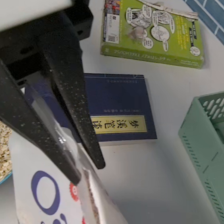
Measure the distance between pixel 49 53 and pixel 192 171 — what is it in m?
0.310

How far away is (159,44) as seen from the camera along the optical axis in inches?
21.15

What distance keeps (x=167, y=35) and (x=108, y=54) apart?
12.4 centimetres

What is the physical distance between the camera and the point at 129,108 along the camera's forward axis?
1.529ft

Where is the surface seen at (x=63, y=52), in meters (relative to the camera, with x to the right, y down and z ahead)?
(-0.026, -0.032, 0.177)

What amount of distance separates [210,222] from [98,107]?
24.1 centimetres

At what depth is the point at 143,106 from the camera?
0.473 meters

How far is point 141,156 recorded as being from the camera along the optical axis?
422mm

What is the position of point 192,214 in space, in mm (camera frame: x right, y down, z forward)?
(115, 138, 372)

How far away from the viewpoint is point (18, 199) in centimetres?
25.6

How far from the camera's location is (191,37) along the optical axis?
556 millimetres

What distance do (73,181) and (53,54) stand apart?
0.244ft

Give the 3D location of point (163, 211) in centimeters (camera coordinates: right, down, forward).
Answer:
(7.3, 13.1, 37.3)

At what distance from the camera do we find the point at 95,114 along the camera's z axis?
1.482 feet

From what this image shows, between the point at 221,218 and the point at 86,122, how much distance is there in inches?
10.80

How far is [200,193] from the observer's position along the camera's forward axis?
15.40 inches

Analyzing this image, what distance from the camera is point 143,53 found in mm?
531

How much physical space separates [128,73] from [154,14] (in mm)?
142
